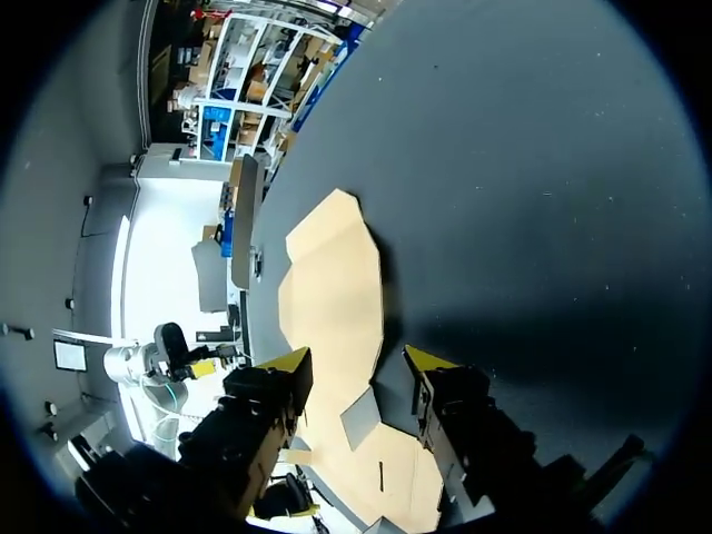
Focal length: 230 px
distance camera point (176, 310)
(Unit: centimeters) 248.5 cm
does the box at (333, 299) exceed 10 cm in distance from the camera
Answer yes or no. Yes
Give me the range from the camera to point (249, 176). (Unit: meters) 2.003 m
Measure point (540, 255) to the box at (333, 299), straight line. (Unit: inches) 7.5 in
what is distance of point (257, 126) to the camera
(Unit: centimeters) 243.3 cm
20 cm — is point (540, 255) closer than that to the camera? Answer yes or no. Yes
